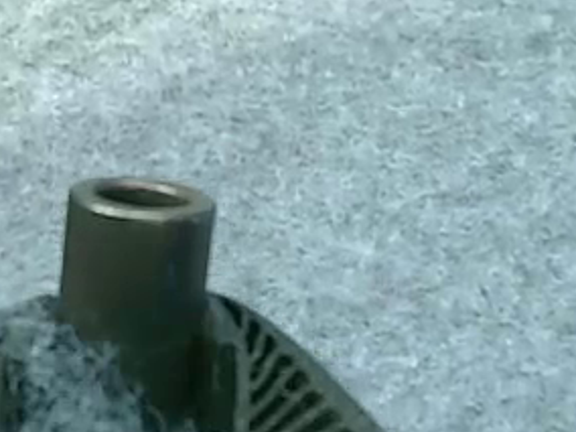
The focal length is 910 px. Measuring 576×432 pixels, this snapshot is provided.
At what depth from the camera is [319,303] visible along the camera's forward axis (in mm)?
191

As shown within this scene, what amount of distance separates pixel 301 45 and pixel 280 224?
0.139 feet

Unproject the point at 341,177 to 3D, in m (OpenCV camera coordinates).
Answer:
(0.011, -0.008, 0.199)

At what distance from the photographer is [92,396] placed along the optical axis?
0.352ft

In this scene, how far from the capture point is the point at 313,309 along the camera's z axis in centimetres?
19.1

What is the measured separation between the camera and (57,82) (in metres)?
0.20

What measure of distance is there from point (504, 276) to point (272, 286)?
0.05m

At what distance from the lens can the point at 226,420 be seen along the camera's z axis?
11.0 cm

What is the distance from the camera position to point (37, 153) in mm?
195

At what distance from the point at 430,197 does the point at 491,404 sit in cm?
4.3

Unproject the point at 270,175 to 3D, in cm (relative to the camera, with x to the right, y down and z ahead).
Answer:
(-0.4, -0.9, 19.8)

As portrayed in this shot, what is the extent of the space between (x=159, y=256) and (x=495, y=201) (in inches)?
4.40

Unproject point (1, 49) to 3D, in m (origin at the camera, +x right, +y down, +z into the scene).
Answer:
(-0.065, -0.038, 0.201)

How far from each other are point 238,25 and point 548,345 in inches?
3.71

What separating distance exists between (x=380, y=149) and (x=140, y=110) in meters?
0.05

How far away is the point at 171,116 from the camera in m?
0.20

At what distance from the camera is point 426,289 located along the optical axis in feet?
0.64

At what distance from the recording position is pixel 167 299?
107 millimetres
